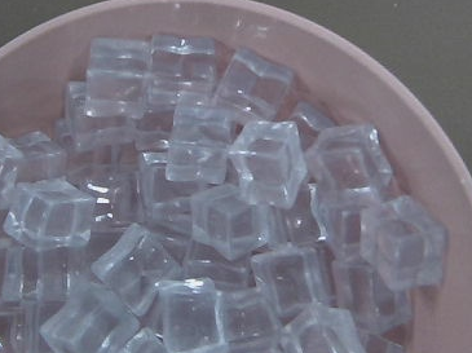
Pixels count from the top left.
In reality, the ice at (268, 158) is 0.025 m wide.
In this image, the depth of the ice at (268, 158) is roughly 0.227 m.
